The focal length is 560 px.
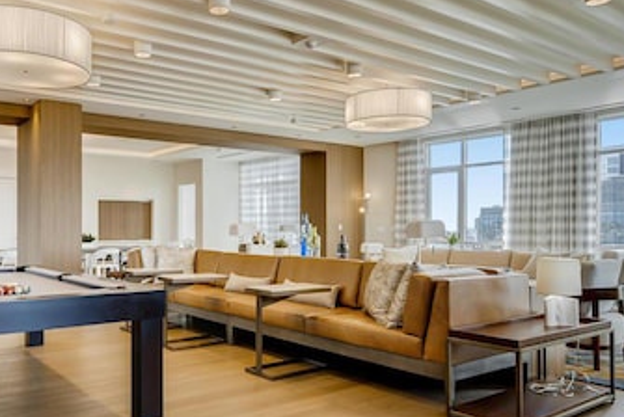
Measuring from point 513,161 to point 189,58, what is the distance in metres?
6.52

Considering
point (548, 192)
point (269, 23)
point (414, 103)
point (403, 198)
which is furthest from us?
point (403, 198)

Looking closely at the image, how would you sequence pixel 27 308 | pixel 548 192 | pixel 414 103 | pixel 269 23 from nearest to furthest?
1. pixel 27 308
2. pixel 269 23
3. pixel 414 103
4. pixel 548 192

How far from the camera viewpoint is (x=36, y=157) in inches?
281

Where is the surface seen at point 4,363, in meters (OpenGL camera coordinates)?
(-2.72, -1.38, -4.56)

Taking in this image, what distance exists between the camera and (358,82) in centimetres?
765

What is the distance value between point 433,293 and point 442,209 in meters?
7.79

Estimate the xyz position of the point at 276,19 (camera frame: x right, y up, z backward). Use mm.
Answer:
(-338, 1655, -5023)

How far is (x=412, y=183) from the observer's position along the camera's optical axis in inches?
467

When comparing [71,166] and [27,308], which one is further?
[71,166]

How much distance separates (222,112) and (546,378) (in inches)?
232

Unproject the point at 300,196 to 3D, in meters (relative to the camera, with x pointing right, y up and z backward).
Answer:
(-0.31, 0.26, -12.53)

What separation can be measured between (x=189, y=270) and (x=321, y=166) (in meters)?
5.42

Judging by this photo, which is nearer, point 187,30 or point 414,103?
point 187,30

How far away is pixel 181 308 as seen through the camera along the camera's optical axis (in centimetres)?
650

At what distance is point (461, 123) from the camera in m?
10.4

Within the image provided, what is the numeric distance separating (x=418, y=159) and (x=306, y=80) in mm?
5005

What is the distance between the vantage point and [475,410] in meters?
3.87

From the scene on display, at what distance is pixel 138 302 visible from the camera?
3323mm

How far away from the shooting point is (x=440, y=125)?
10.6m

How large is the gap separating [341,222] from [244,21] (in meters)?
7.22

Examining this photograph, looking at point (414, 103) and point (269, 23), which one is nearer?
point (269, 23)

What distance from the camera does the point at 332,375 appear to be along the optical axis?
4.78 m
